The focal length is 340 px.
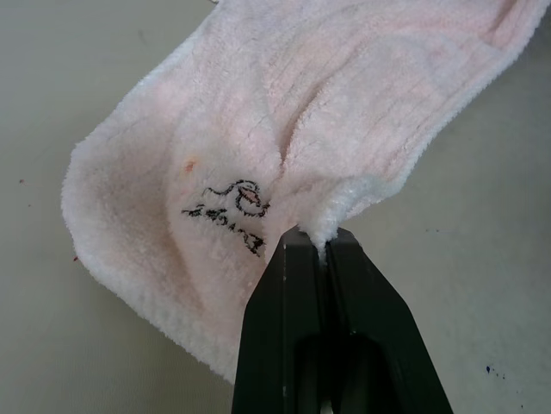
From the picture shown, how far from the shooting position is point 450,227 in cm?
17.8

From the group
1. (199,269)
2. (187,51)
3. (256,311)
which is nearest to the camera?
(256,311)

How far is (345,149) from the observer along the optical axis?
0.137 meters

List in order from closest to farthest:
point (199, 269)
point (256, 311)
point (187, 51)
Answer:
point (256, 311) → point (199, 269) → point (187, 51)

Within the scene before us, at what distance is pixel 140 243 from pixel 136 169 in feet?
0.122

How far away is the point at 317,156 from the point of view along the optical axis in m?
0.134

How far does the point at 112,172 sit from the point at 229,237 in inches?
2.15

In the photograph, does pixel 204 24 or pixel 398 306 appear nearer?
pixel 398 306

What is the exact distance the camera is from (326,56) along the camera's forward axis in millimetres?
162

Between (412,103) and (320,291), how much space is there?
11.1 centimetres

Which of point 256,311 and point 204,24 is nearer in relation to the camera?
point 256,311

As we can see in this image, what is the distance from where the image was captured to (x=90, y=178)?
5.00 inches

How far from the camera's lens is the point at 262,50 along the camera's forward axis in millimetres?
167

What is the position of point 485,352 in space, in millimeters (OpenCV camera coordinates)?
(98, 67, 156)

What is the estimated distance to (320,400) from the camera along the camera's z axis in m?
0.062

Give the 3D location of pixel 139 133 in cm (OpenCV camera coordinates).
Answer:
(-5.9, -3.3, 14.6)

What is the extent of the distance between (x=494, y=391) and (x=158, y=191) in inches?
6.68

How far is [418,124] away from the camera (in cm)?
14.5

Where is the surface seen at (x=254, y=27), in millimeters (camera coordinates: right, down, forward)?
(-11, -94, 173)

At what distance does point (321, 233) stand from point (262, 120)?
3.21 inches

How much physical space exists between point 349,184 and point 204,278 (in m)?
0.056

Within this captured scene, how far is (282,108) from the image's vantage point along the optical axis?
15.2 centimetres

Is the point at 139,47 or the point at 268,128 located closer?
the point at 268,128
